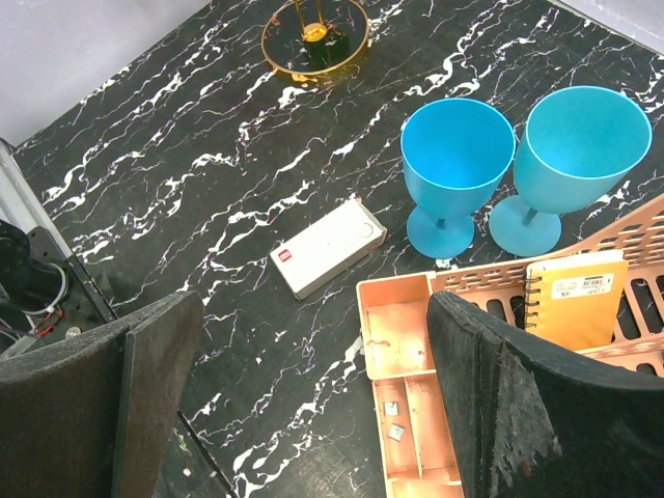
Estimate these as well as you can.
Moving sideways at a steady speed, the notebook would exit the picture quickest by heading which way, left or right? Answer: right
Which way should the camera turn, left or right, for the notebook to leave the frame before whatever is at the centre of the current view does? Answer: left
